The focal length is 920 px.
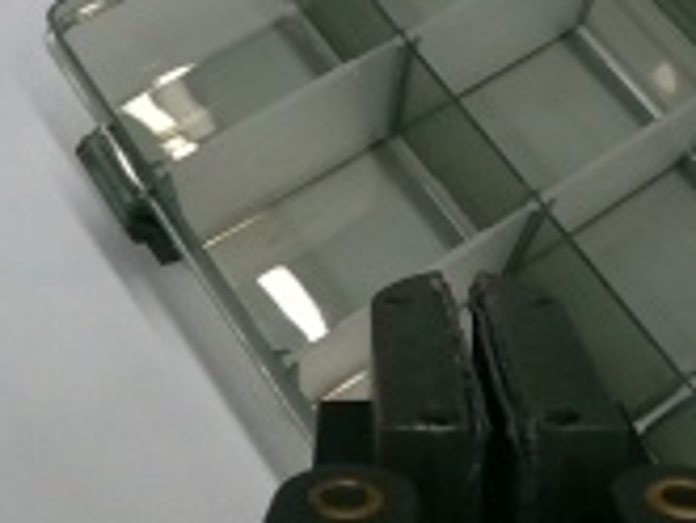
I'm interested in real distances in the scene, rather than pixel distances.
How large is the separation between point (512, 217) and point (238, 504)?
0.087 metres

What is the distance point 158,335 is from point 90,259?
0.086ft

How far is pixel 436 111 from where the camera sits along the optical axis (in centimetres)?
20.7

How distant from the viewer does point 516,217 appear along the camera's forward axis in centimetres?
18.6

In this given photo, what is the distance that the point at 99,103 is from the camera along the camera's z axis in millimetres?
195

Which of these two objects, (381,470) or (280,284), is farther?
(280,284)

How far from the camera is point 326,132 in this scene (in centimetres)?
21.6

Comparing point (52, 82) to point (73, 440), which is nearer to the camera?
point (73, 440)

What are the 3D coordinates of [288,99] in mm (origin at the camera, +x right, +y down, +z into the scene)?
(-12, -34, 196)

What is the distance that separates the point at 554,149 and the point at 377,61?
0.062 meters

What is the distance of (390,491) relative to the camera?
70 millimetres

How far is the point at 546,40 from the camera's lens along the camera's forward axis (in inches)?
9.72

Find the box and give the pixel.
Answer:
(478,107)

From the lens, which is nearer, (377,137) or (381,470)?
(381,470)

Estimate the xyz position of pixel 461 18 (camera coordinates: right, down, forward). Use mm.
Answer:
(26, -55, 211)

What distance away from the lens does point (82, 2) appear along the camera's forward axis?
8.08 inches

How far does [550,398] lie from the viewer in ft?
0.251
